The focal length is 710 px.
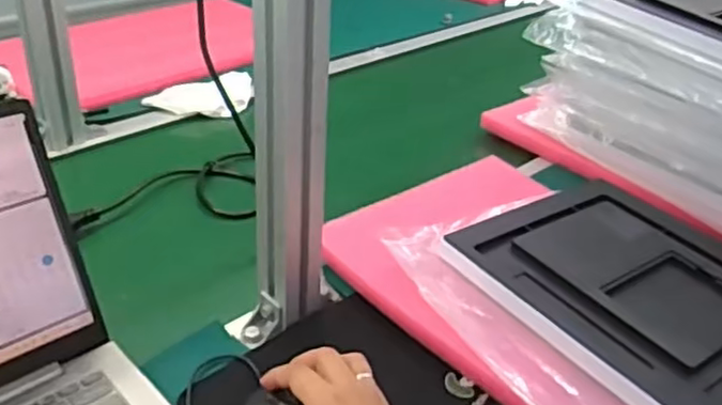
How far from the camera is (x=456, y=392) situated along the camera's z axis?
0.589 metres

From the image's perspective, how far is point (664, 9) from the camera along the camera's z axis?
2.898 feet

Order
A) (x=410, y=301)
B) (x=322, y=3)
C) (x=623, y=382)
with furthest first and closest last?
(x=410, y=301)
(x=623, y=382)
(x=322, y=3)

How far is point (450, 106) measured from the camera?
1.053 m

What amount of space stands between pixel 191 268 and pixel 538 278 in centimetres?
35.7

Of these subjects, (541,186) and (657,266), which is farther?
(541,186)

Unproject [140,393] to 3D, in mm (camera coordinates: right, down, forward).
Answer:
(-166, 144, 551)

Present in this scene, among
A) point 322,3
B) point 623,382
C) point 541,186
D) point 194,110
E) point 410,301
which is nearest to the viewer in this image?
point 322,3

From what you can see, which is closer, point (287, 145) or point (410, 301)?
point (287, 145)

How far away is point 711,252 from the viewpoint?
0.698 meters

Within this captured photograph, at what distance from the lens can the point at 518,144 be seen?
3.246 ft

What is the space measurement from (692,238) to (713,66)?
19.3 centimetres

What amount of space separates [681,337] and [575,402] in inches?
5.11

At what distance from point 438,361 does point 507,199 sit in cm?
23.6

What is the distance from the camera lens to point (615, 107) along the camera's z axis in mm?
864

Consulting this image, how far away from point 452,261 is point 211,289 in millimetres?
251

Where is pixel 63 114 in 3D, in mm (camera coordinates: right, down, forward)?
(-366, -109, 894)

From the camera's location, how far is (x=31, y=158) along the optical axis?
1.819ft

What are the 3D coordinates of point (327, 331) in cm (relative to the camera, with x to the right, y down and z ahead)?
(-2.9, 11.5, 63.8)

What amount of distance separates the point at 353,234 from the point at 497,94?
41.2 centimetres

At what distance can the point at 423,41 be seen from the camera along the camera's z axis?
1345 mm

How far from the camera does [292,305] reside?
624 millimetres
